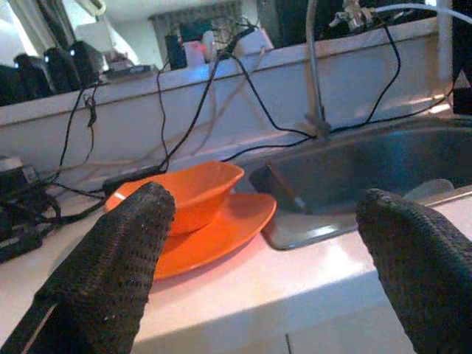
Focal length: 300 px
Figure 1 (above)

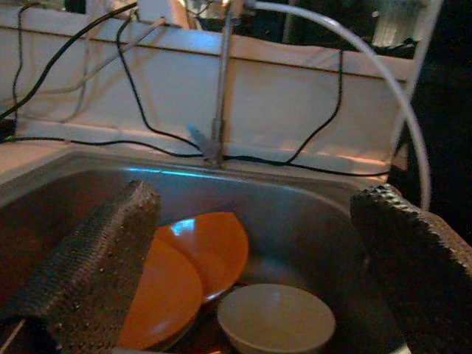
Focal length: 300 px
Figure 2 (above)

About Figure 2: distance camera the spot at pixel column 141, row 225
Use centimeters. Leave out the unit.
8.3
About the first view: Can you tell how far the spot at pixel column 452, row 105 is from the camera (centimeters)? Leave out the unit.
71.2
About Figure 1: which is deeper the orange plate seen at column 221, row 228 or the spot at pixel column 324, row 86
spot at pixel column 324, row 86
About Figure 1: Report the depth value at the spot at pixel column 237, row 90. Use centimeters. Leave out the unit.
73.1
